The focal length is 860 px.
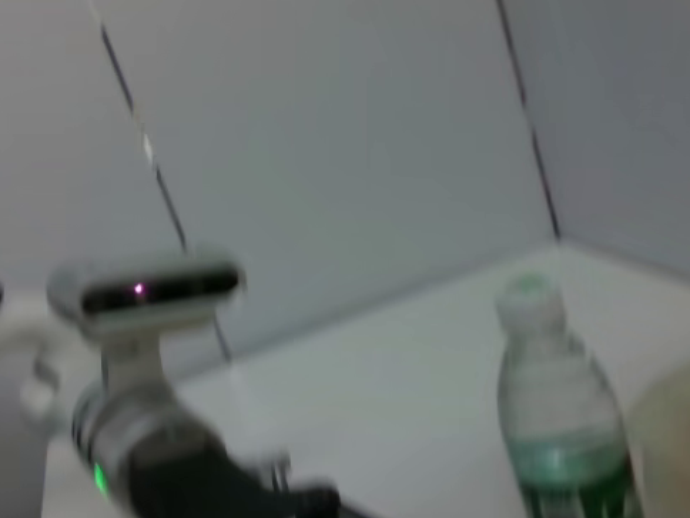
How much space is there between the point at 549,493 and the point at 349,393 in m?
0.36

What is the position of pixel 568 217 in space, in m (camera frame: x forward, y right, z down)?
(0.964, 0.249, -0.046)

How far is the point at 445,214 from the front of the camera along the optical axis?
3.166 feet

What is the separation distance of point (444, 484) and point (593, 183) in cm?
41.2

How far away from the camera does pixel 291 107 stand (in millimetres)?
893

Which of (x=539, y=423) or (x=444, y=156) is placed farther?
(x=444, y=156)

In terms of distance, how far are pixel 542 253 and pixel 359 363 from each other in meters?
0.28

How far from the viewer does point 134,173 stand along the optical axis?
870mm

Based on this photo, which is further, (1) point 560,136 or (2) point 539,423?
(1) point 560,136

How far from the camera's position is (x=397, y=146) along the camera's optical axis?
93.2cm

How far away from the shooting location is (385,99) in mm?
916

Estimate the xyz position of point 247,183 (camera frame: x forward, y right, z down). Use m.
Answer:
(0.901, -0.102, -0.079)

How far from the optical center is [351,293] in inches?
37.81

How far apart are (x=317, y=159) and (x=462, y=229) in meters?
0.19

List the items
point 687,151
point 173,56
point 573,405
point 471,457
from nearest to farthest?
point 573,405, point 471,457, point 687,151, point 173,56

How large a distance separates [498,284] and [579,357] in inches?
19.98

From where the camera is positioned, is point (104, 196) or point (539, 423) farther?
point (104, 196)

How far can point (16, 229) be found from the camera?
853 millimetres

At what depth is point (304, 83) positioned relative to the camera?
0.89m

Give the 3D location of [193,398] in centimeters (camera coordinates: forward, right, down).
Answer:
(87.0, -15.2, 14.0)

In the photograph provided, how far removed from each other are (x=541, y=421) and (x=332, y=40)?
56.7 centimetres

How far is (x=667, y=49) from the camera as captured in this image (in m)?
0.69

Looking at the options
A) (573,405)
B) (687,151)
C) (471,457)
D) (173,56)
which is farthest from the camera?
(173,56)
